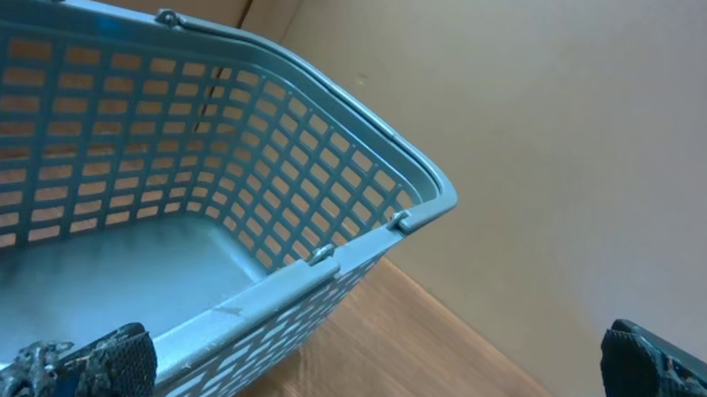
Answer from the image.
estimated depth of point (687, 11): 53.8 cm
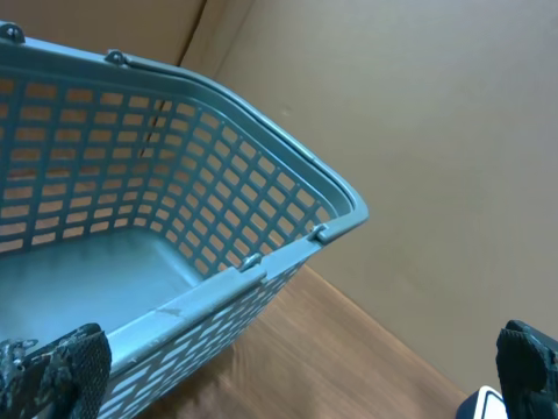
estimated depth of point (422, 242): 70.3 cm
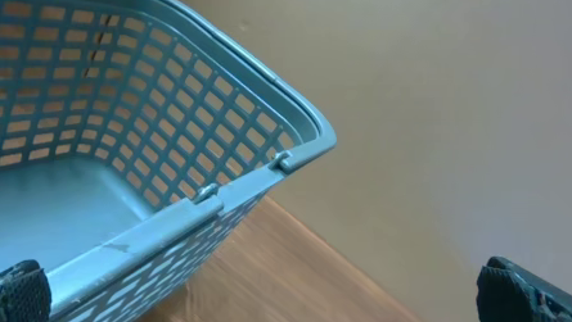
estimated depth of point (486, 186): 69.1 cm
